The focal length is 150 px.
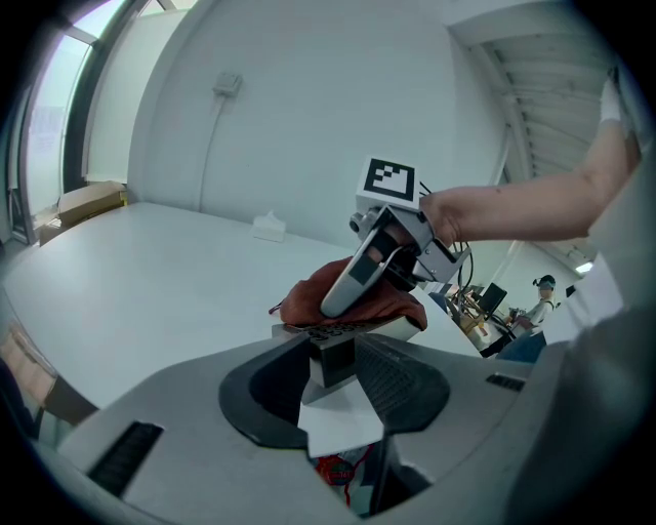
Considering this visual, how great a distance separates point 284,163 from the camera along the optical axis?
523 millimetres

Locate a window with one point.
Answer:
[51, 114]

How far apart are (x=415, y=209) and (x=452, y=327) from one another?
47.2cm

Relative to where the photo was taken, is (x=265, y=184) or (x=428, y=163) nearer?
(x=265, y=184)

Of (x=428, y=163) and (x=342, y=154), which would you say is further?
(x=428, y=163)

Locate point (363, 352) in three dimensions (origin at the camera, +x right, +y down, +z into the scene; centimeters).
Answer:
(2.0, 5.7, 8.7)

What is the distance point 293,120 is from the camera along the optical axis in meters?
0.452

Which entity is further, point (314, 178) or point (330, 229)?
point (330, 229)

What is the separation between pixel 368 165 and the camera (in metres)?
0.152

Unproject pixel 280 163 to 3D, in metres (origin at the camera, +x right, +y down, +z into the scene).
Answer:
(-0.191, -0.372, 0.519)

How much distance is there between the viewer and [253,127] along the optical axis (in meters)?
0.427

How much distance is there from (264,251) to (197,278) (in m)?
0.193

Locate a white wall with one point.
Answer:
(328, 114)

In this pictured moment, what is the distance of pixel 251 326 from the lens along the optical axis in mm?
202

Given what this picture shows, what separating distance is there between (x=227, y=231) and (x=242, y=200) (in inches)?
7.43

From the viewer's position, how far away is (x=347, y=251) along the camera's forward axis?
63.3 cm

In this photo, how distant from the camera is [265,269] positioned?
33.8 centimetres

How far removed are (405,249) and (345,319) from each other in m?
0.097

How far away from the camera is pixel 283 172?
1.766 feet
